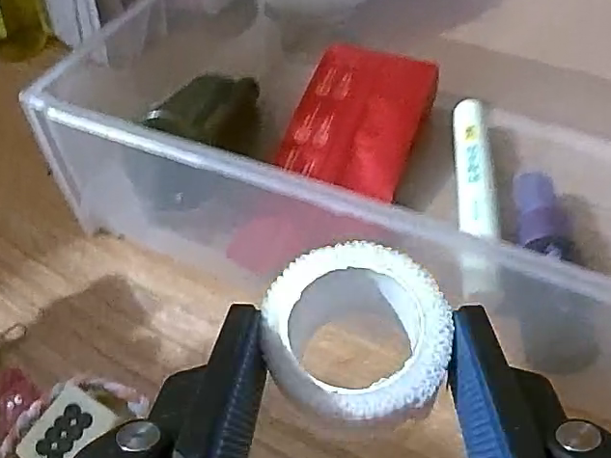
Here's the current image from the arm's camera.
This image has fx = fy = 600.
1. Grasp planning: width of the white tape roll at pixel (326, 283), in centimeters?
Just about 3.7 centimeters.
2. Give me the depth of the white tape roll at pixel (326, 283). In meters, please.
Roughly 0.122 meters.
